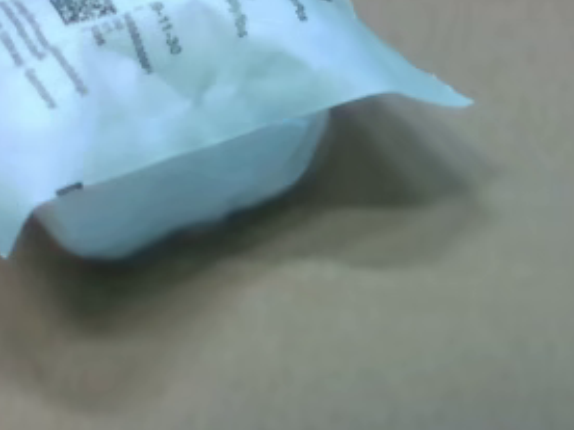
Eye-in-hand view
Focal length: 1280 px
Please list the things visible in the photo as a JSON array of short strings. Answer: ["pale packet with printed text and a square code", "tan surface"]
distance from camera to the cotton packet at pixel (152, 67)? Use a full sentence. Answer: Along the camera's viewing axis, the cotton packet at pixel (152, 67) is 7.7 inches out.
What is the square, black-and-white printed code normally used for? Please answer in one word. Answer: Scanning
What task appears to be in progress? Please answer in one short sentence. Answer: A packet appears to be being handled or approached above a plain surface, although the exact task is unclear.
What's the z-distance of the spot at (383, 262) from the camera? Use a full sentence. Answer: The spot at (383, 262) has a depth from the camera of 8.1 inches.
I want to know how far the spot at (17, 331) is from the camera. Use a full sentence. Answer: From the lens, the spot at (17, 331) is about 8.1 inches away.
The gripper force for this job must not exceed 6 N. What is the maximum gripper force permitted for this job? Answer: No more than 6 N.
